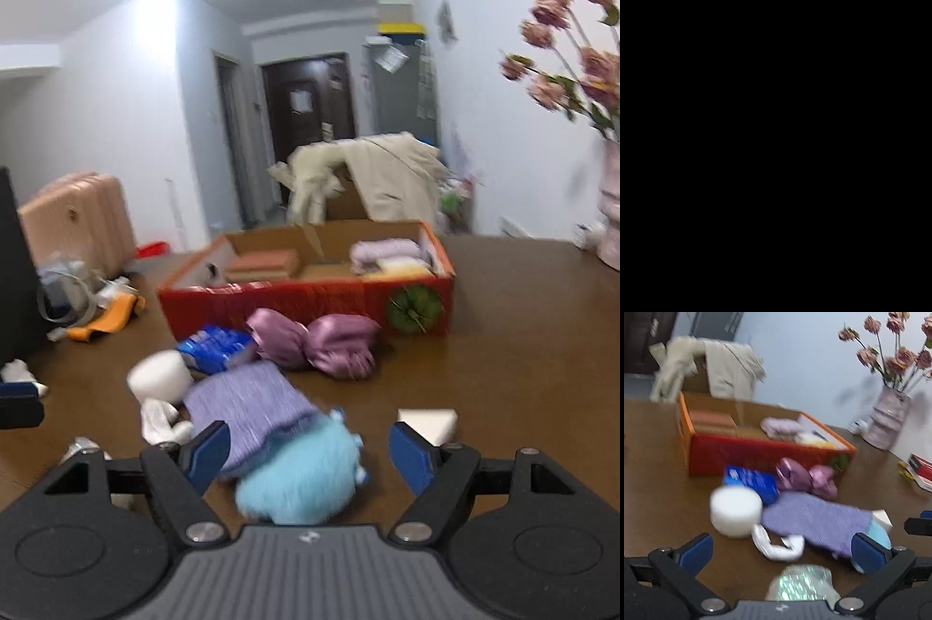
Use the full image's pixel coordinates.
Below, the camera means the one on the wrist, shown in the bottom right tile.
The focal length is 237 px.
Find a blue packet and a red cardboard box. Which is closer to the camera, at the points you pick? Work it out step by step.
Blue packet: at (752, 481), depth ~ 32.8 cm
Red cardboard box: at (771, 453), depth ~ 37.1 cm
Depths: 32.8 < 37.1
Closer: blue packet
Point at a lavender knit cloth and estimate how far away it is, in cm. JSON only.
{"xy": [816, 519], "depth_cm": 28.2}
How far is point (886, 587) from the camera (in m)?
0.07
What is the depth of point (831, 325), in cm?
118.9
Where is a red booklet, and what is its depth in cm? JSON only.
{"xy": [925, 469], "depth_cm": 66.0}
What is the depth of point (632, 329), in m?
3.03
